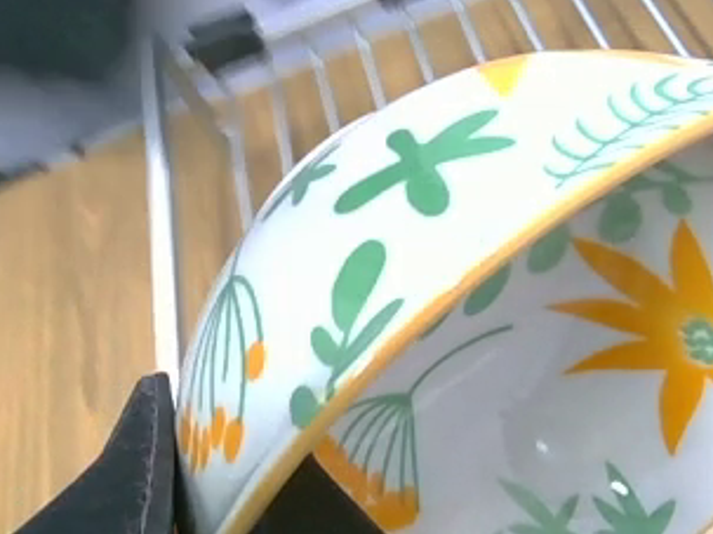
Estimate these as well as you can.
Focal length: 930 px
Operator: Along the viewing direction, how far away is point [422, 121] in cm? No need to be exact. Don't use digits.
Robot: Eleven centimetres.
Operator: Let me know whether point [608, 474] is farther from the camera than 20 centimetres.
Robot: No.
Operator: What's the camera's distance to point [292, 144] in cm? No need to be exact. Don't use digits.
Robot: Forty-eight centimetres.
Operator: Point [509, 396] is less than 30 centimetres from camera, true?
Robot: Yes.
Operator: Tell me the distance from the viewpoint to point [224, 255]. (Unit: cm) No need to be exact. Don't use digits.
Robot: Forty-five centimetres.
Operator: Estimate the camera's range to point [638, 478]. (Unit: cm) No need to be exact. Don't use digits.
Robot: Seventeen centimetres.
